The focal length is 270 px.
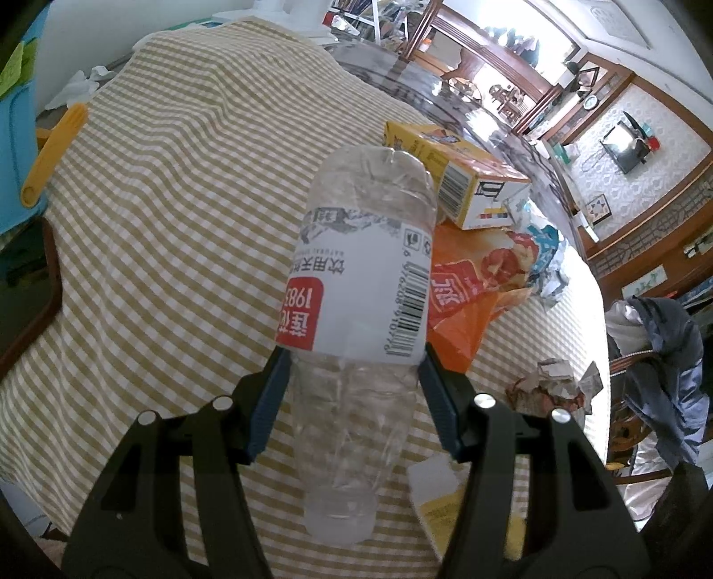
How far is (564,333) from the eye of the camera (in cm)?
25.1

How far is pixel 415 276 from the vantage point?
9.6 cm

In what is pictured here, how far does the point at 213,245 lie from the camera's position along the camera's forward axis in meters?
0.141

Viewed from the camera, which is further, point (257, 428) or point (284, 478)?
point (284, 478)

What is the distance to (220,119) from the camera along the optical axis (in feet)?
0.594

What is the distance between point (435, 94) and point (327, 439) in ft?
1.812

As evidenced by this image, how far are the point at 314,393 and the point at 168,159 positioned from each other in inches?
6.95

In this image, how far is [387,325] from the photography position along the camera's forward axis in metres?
0.090

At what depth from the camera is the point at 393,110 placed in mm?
296

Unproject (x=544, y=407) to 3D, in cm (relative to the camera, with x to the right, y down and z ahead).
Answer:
(13.0, 8.8, 14.0)

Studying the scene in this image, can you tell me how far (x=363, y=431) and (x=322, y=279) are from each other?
59 millimetres

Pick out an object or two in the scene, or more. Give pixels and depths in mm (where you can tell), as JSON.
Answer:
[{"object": "checked tablecloth", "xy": [178, 214], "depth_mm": 138}, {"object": "yellow carton", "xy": [455, 183], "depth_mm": 148}, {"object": "clear plastic bottle", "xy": [357, 307]}, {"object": "blue toy stand", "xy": [18, 147]}, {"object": "chair", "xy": [630, 361]}]

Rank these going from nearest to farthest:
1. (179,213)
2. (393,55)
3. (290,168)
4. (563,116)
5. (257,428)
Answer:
(257,428)
(179,213)
(290,168)
(393,55)
(563,116)

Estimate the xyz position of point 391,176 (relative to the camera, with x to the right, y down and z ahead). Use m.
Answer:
(0.014, -0.041, 0.101)

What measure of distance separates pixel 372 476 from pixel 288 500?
48 mm

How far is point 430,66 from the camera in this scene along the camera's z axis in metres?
1.440

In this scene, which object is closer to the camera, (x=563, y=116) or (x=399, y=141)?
(x=399, y=141)

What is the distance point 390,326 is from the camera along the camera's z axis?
91mm
